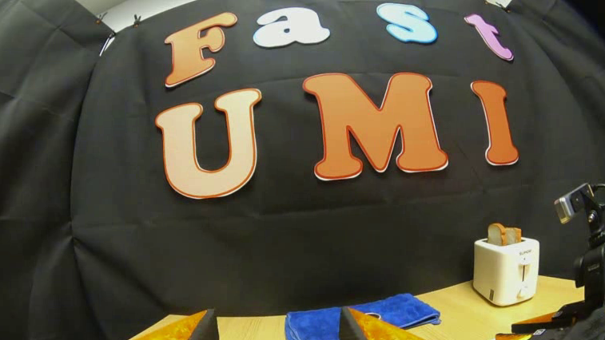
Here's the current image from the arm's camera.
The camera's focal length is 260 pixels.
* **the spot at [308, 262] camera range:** 56.6 cm.
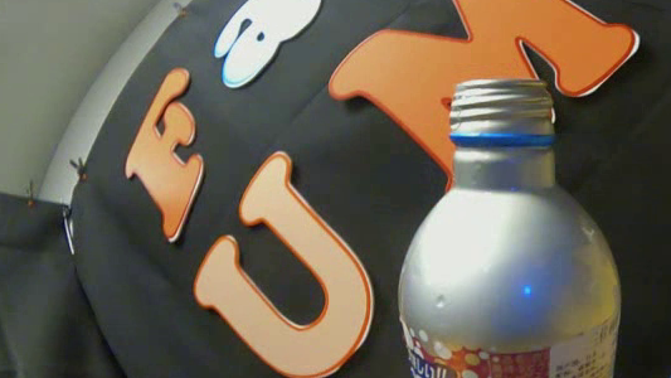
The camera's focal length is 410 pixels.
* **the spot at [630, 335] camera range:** 33.8 cm.
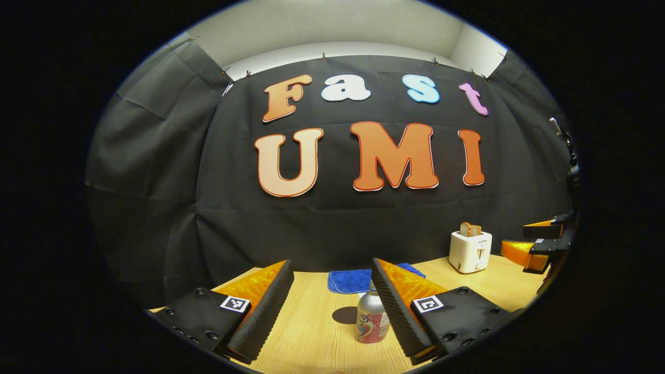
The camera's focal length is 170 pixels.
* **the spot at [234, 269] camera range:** 59.4 cm.
